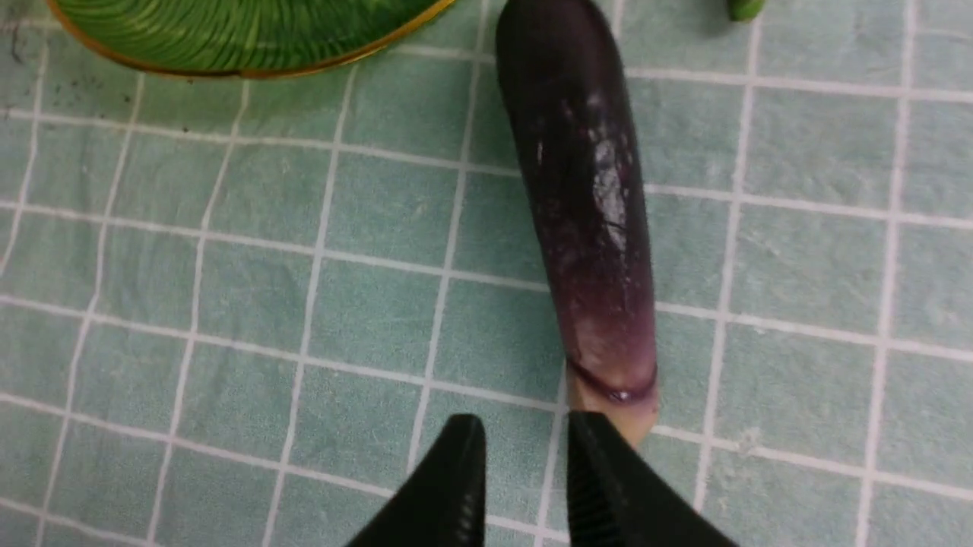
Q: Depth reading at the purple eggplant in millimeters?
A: 212 millimetres
